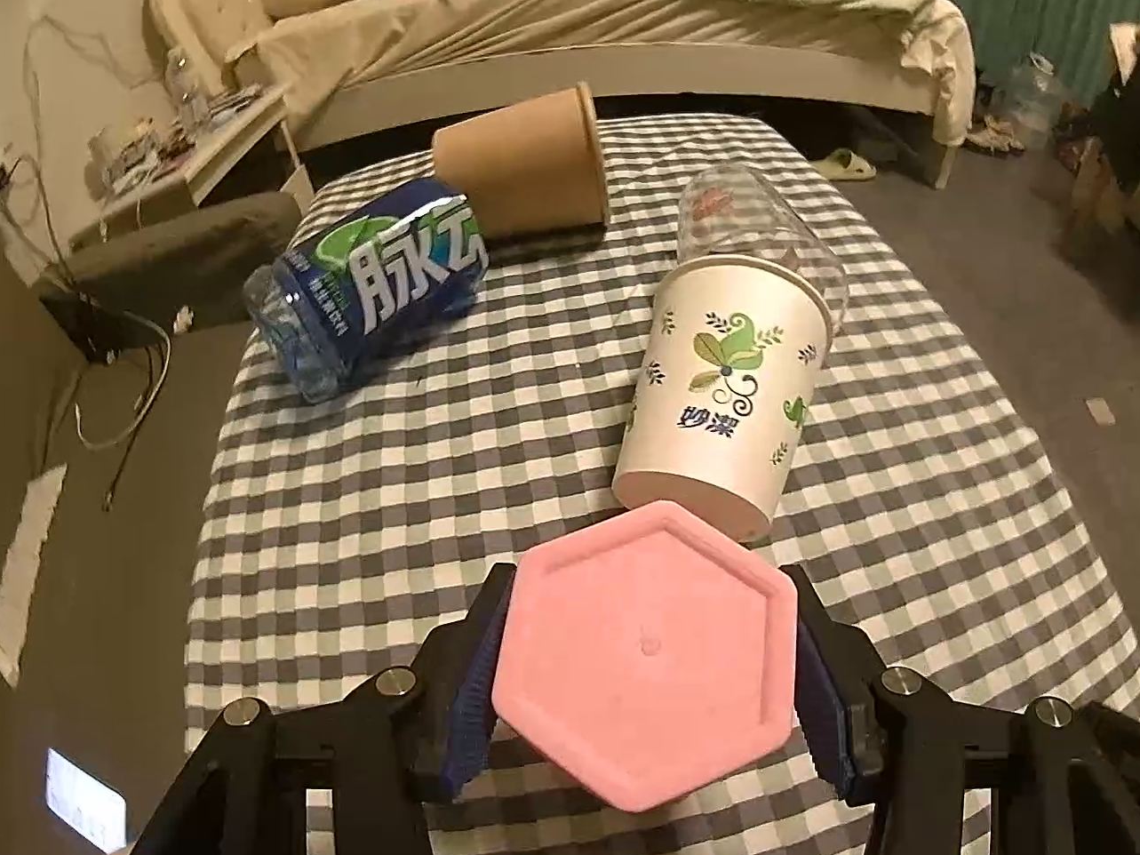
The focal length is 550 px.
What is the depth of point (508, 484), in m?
0.209
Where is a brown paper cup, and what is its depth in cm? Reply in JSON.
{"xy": [525, 163], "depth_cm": 25.1}
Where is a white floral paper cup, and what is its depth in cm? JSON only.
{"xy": [737, 345], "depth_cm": 16.8}
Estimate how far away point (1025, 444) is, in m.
0.219
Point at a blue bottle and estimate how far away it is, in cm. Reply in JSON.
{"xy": [407, 260], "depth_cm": 21.8}
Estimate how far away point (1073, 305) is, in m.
1.142
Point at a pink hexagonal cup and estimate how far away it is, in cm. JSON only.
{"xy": [649, 637], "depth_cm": 8.4}
